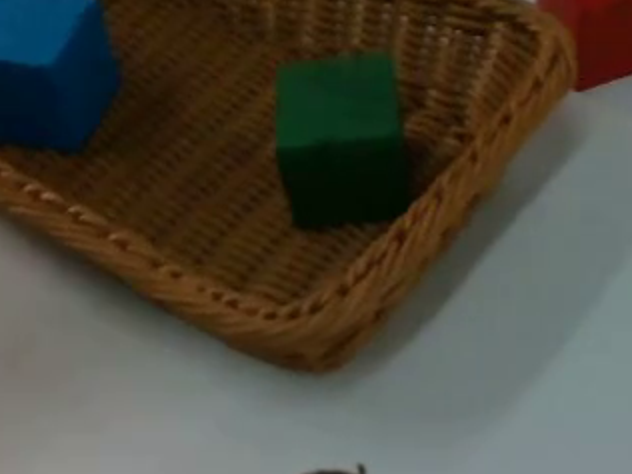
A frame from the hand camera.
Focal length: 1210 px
Looking at the picture, what's the actual width of the green cube at (343, 149)? Reply in plain English. Answer: Just about 4.7 cm.
In the real world, how long is the green cube at (343, 149)? Reply in plain English. Answer: About 6.6 cm, I think.
